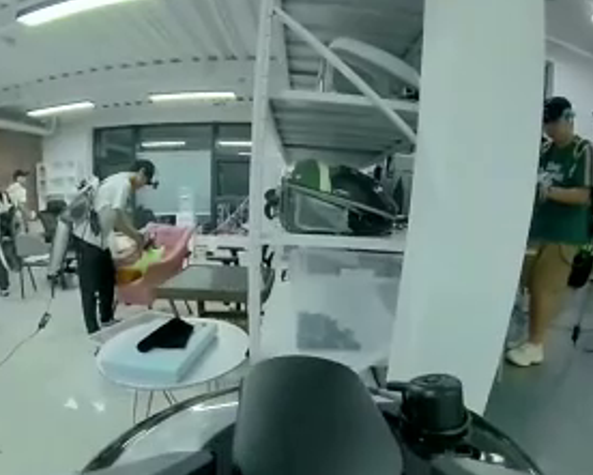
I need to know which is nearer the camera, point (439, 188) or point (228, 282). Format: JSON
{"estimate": "point (439, 188)"}

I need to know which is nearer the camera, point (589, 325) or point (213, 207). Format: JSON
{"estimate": "point (589, 325)"}

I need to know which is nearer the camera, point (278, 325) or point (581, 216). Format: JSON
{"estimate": "point (278, 325)"}

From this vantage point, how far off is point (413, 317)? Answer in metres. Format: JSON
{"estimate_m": 0.80}

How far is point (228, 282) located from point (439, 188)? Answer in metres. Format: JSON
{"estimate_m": 1.49}

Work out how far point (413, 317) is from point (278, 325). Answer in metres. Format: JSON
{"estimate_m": 0.53}

